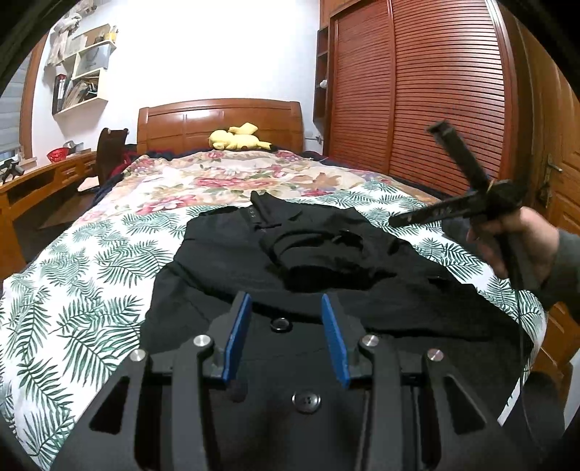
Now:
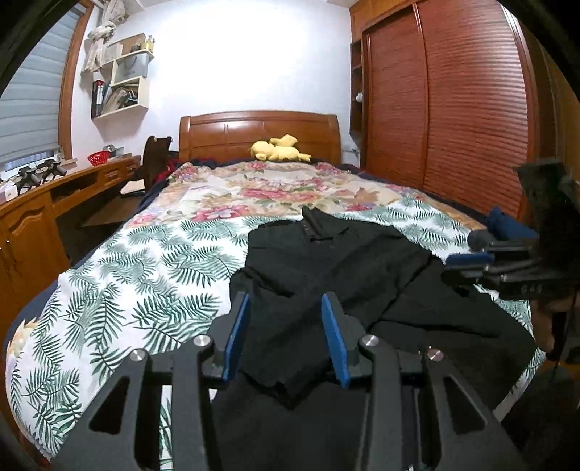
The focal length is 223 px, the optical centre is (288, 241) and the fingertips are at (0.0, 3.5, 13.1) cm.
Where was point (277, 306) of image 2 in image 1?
[207, 306]
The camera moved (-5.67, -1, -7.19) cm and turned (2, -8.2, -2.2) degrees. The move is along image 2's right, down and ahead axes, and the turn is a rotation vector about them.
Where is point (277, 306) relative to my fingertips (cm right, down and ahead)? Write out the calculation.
Match in image 1: (207, 306)
Lens distortion: too large to triangulate
Depth by eye ≈ 32.1 cm
Right of the camera ≈ -1.5 cm
Down from the camera ≈ 9.8 cm
Offset = (right, down, depth) - fingertips = (-1.5, 9.8, 32.1) - (0.0, 3.5, 13.1) = (-1.5, 6.3, 19.0) cm
Between the fingers? no
